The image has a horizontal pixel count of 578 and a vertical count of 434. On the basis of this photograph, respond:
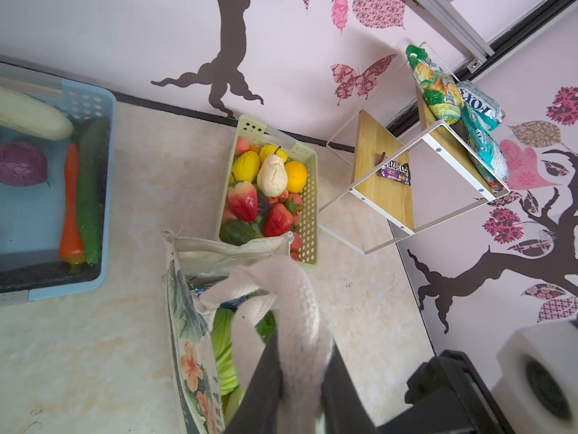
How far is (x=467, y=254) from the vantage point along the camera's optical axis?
26.72 inches

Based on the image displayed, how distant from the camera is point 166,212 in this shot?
0.455m

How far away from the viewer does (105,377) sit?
340 millimetres

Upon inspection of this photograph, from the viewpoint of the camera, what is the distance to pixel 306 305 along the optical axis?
3.23 inches

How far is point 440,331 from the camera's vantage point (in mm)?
748

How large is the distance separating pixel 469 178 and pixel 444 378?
15.25 inches

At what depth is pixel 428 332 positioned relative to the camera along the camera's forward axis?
777 mm

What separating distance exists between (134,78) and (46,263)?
35.9cm

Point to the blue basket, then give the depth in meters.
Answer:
(107, 157), 0.365 meters

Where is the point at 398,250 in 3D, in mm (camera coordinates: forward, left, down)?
(791, -362, 102)

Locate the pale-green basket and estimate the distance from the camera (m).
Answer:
(310, 202), 0.570 m

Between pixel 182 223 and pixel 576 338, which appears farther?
pixel 182 223

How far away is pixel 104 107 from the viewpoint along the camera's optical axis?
0.404 m

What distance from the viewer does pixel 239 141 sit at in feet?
1.814

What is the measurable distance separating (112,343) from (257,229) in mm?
290

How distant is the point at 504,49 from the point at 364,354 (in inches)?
31.05

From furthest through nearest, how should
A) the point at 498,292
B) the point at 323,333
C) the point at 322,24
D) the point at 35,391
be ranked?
the point at 498,292 → the point at 322,24 → the point at 35,391 → the point at 323,333

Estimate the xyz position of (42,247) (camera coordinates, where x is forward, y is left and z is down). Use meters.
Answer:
(0.347, 0.338, 0.039)
